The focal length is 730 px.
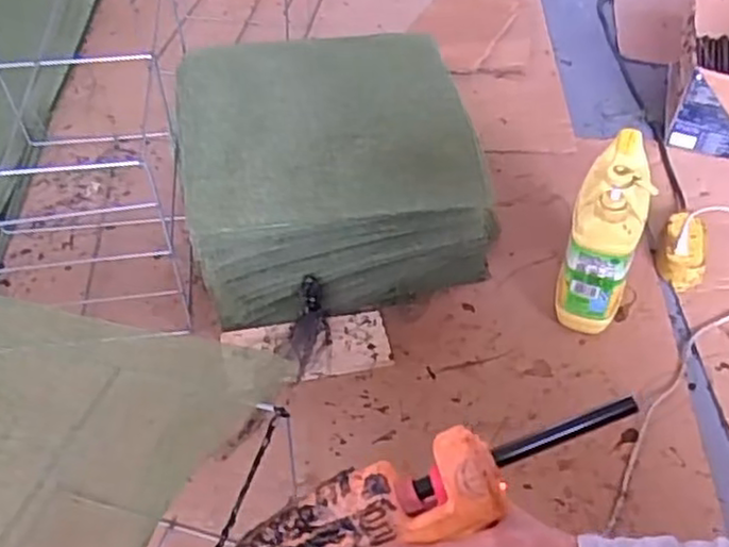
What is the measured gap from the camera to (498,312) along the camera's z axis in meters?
0.923

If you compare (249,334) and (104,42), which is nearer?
(249,334)

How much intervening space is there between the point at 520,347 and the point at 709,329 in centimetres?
23.7

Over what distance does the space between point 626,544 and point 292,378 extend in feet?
1.594

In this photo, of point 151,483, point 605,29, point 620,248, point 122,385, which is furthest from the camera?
point 605,29

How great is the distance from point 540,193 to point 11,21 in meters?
0.957

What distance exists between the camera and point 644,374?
855mm

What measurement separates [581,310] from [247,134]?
0.442 m

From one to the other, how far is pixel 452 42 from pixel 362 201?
691mm

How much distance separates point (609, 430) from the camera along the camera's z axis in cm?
80.1

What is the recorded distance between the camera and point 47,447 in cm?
49.4

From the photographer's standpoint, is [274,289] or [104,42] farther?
[104,42]

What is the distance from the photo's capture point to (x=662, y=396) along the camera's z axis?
835 mm

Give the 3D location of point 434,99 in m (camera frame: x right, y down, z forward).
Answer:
(0.085, -0.213, 0.882)

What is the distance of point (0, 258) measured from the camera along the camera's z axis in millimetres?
992

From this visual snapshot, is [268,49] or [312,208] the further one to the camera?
[268,49]

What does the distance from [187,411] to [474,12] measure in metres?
1.180

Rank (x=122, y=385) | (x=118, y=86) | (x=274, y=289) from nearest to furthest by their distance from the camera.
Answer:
(x=122, y=385), (x=274, y=289), (x=118, y=86)

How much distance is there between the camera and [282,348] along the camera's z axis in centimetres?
86.1

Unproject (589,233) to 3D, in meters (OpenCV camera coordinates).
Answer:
(0.242, -0.043, 0.780)

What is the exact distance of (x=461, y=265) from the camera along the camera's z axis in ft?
3.128

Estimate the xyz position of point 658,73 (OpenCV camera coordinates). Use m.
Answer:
(0.537, -0.365, 1.315)

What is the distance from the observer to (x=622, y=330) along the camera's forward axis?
0.903 meters
